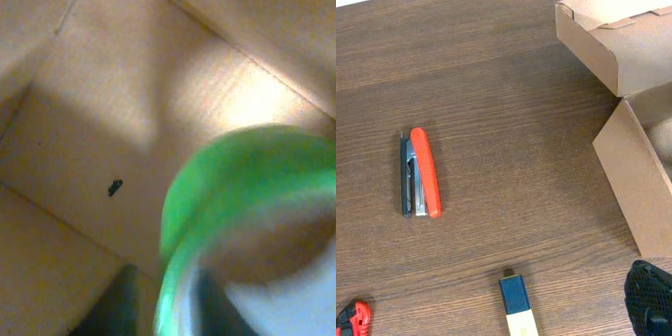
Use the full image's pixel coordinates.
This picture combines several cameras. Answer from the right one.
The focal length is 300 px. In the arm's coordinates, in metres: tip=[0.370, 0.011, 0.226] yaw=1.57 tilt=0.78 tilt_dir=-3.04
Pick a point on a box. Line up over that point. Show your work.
Box: at (519, 302)
Going straight down, the gripper lands at: (501, 270)
Offset right in the image ≈ 0.017 m
Offset up in the image ≈ -0.029 m
Image right, in the arm's axes = (cos(yaw), sin(yaw)) = (cos(1.57), sin(1.57)) = (0.001, 1.000)
Image up, in the arm's axes = (-sin(yaw), cos(yaw)) = (-1.000, 0.001)
Move = offset right × image right + offset up × image up = 0.017 × (0.001, 1.000) + (-0.029) × (-1.000, 0.001) = (0.029, 0.017) m
New position = tip + move = (0.370, 0.011) + (0.029, 0.017) = (0.399, 0.028) m
Distance to move = √(0.029² + 0.017²) = 0.034 m
Lined up before the move (within 0.02 m)? 0.034 ≥ 0.02, so no
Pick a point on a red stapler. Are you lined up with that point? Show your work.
Red stapler: at (421, 173)
Going straight down, the gripper lands at: (501, 270)
Offset right in the image ≈ -0.088 m
Offset up in the image ≈ 0.103 m
Image right, in the arm's axes = (cos(yaw), sin(yaw)) = (cos(1.57), sin(1.57)) = (0.001, 1.000)
Image up, in the arm's axes = (-sin(yaw), cos(yaw)) = (-1.000, 0.001)
Move = offset right × image right + offset up × image up = -0.088 × (0.001, 1.000) + 0.103 × (-1.000, 0.001) = (-0.103, -0.088) m
New position = tip + move = (0.370, 0.011) + (-0.103, -0.088) = (0.267, -0.077) m
Distance to move = √((-0.103)² + (-0.088)²) = 0.135 m
Lined up (within 0.02 m)? 0.135 ≥ 0.02, so no
